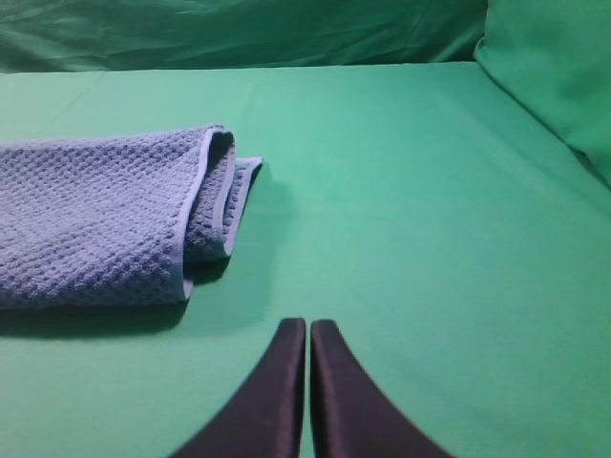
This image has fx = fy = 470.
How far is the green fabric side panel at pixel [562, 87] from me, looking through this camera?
46.3 centimetres

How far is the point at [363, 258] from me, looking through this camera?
34.1 centimetres

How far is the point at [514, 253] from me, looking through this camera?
33.8 centimetres

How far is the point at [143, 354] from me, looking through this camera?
28.2 centimetres

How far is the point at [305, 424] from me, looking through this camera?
11.2 centimetres

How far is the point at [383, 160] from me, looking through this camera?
45.0 centimetres

